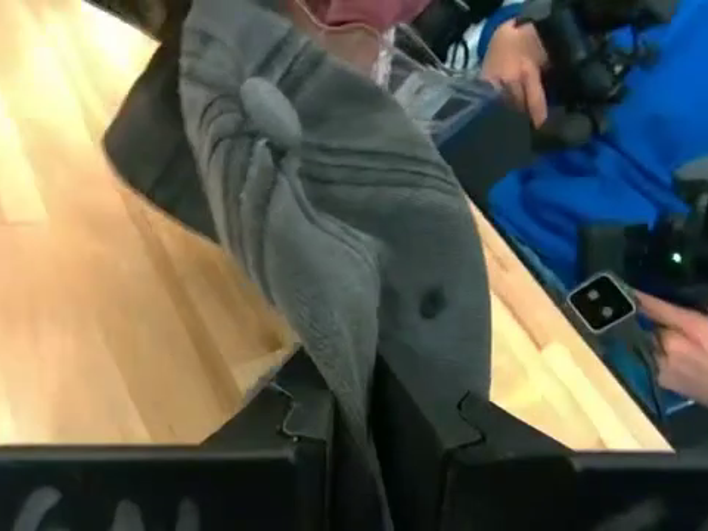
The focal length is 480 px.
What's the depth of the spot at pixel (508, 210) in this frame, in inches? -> ~29.7 in
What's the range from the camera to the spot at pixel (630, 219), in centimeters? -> ~63.9 cm
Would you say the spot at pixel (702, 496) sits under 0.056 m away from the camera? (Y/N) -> Y
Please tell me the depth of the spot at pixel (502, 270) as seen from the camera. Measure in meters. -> ~0.453 m
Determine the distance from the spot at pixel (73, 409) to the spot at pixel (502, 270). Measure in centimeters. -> ~37.9 cm
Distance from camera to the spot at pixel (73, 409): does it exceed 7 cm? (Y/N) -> Y
